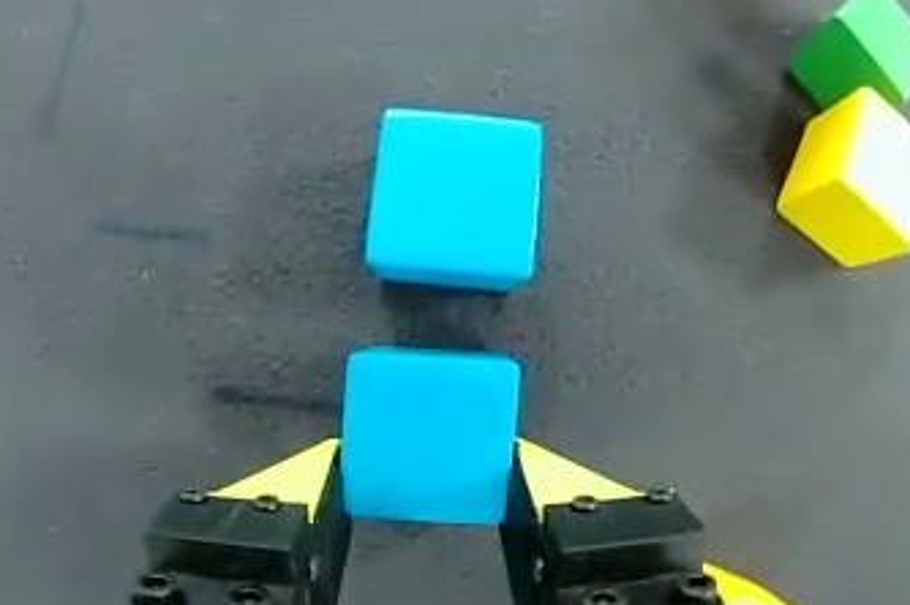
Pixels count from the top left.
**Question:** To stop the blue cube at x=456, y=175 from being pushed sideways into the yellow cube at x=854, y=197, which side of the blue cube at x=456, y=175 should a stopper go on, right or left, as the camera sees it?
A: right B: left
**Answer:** A

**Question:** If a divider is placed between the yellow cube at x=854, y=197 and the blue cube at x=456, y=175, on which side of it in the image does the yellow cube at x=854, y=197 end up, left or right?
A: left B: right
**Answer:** B

